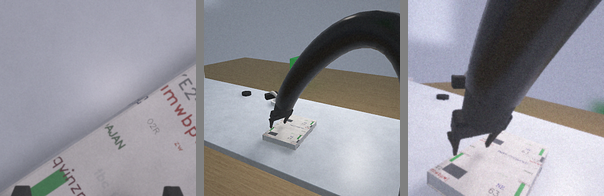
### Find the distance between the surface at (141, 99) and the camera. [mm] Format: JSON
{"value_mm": 134}

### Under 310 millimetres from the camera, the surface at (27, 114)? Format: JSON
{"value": true}

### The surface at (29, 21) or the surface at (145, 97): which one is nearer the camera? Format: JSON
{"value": "surface at (145, 97)"}

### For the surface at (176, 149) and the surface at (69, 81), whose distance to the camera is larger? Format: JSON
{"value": "surface at (69, 81)"}

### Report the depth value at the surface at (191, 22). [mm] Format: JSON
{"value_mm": 168}

